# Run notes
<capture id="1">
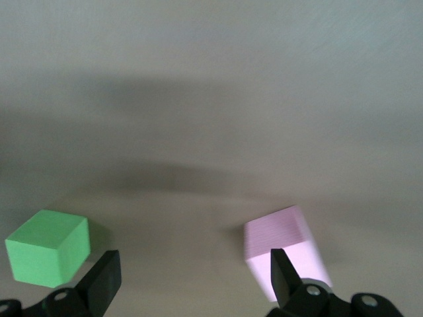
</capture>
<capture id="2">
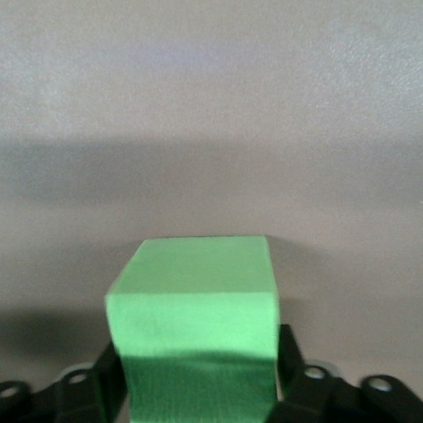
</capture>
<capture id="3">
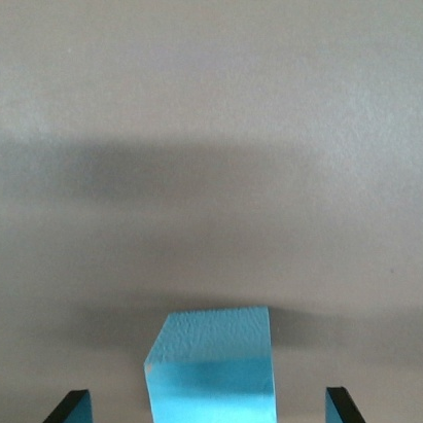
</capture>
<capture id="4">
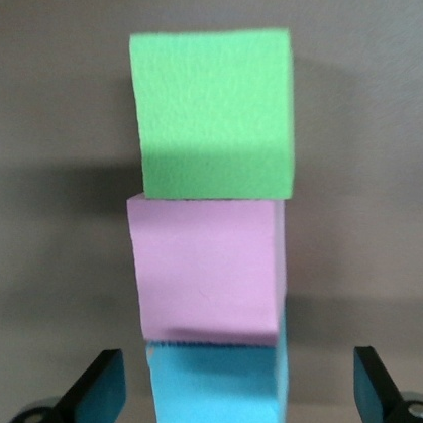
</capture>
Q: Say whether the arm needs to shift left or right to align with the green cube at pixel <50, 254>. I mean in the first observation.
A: left
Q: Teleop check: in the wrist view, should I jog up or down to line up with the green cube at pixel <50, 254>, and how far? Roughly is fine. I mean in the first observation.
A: down by 5 centimeters
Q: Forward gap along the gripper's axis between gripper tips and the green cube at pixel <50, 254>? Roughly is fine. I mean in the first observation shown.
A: about 10 centimeters
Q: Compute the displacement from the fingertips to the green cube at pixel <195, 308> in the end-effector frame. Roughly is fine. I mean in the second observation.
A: left by 0 centimeters, then up by 3 centimeters, then back by 4 centimeters
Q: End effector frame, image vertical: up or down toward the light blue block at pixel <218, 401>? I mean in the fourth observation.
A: down
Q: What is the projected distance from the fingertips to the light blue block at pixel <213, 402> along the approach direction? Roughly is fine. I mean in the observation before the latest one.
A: about 1 centimeter
